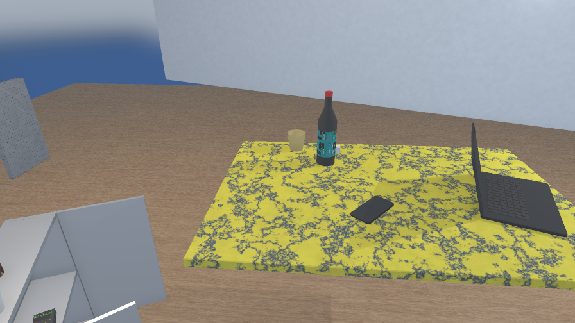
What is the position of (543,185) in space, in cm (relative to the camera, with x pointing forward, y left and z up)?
(123.7, -92.5, -8.7)

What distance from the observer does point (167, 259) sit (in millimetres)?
2080

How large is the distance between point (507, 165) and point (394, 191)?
0.555 m

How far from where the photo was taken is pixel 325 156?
138.6 cm

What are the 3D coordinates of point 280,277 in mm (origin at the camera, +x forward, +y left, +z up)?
(1951, 38, -661)

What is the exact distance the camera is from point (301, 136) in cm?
149.7

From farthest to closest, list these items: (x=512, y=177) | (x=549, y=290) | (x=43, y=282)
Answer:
(x=549, y=290), (x=43, y=282), (x=512, y=177)

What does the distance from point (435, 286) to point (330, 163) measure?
3.441ft

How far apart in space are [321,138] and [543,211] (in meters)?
0.773

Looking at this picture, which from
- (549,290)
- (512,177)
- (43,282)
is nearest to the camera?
(512,177)

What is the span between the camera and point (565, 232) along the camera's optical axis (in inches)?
39.18

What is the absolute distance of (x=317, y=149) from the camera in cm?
139.7

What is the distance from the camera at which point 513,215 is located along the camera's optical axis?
1.074 metres

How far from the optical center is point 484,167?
139.0 centimetres

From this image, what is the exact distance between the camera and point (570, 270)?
2.879ft

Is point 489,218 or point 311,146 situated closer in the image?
point 489,218

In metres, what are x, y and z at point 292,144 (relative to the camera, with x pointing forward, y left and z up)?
(1.521, -0.021, 0.076)

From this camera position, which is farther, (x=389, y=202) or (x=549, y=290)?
(x=549, y=290)

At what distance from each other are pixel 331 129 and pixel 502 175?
0.674m

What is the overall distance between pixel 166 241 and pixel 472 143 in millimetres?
1877

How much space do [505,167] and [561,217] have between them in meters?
0.359

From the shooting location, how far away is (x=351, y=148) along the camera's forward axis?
156.5 centimetres
